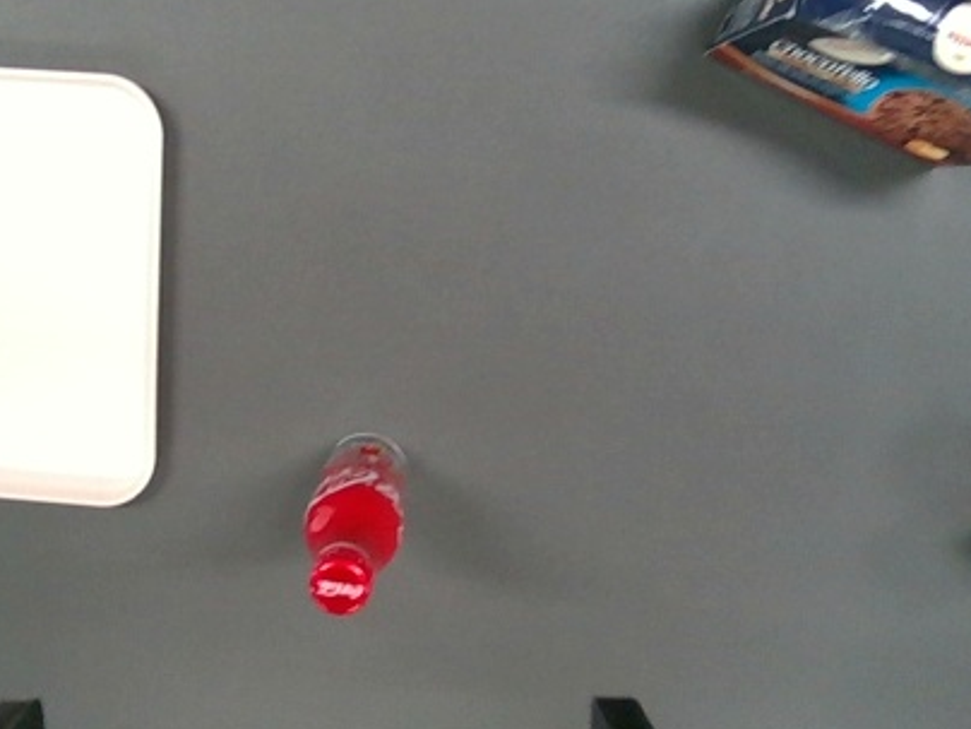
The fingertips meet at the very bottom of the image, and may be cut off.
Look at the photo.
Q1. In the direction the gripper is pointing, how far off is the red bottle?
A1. About 30.1 cm.

